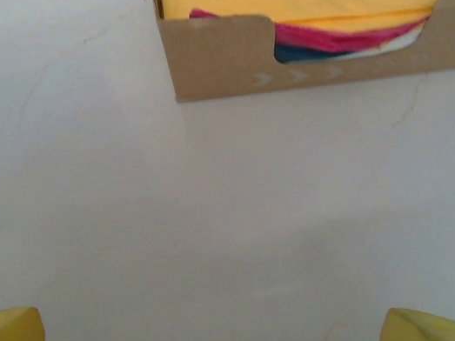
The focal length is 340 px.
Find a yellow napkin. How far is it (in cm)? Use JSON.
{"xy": [344, 13], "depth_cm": 18.6}
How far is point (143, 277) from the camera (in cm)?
17.6
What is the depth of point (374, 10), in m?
0.18
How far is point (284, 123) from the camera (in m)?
0.21
